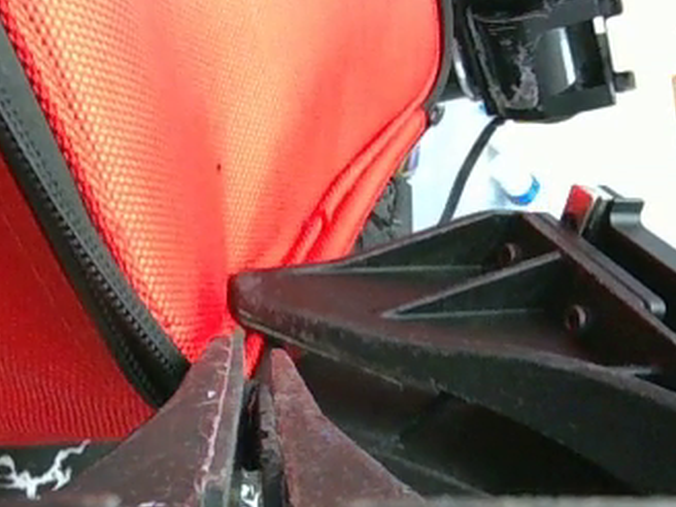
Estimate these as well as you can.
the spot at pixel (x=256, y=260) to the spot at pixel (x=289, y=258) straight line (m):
0.015
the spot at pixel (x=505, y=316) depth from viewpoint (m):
0.193
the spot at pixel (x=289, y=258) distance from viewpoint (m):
0.202
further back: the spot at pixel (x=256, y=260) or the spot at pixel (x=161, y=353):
spot at pixel (x=256, y=260)
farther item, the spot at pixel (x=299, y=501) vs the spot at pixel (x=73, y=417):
spot at pixel (x=73, y=417)
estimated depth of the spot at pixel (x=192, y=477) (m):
0.083
